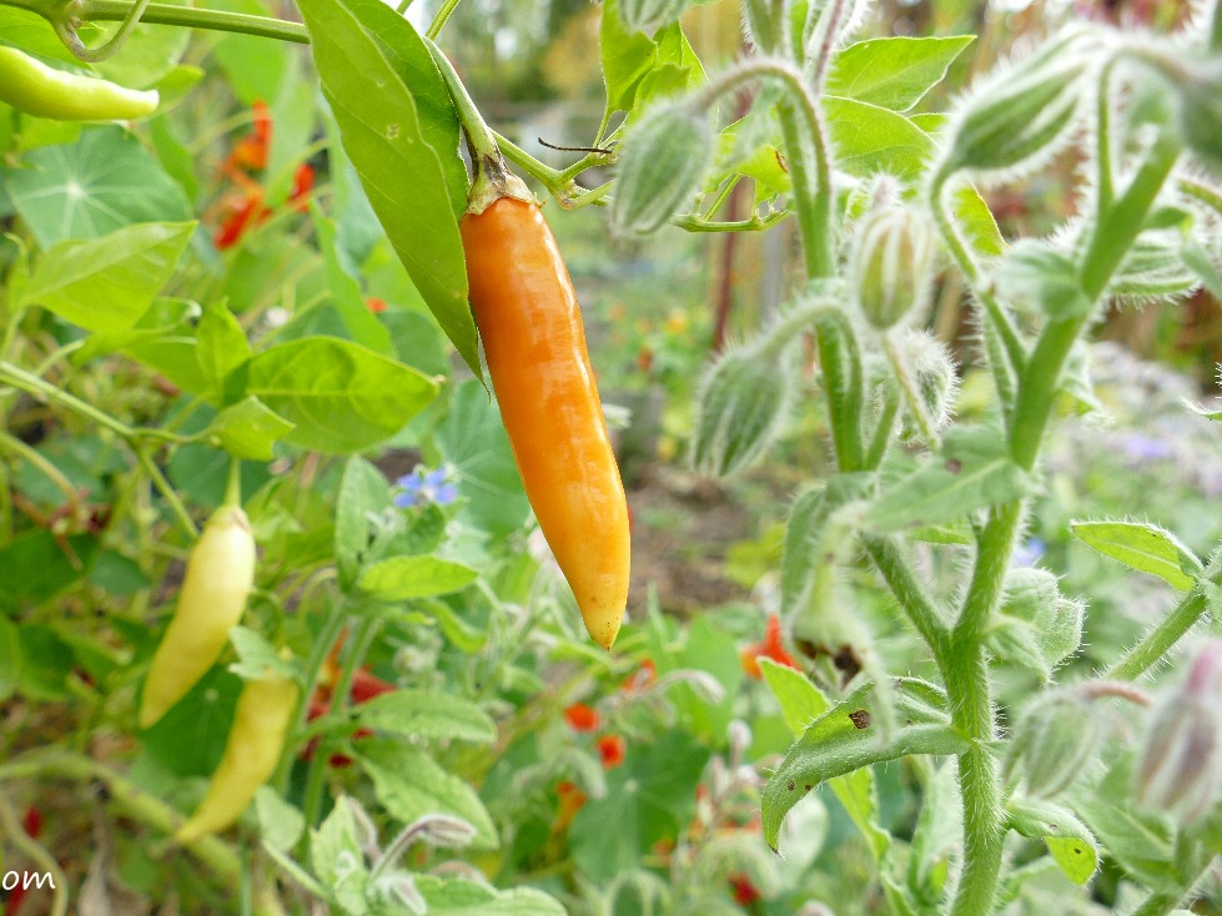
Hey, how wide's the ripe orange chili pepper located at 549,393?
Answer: About 17 millimetres
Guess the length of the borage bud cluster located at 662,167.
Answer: About 20 millimetres
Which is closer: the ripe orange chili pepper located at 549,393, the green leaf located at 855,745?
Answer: The green leaf
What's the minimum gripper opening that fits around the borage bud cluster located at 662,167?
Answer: About 11 millimetres
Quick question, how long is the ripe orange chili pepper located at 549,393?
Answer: About 85 millimetres
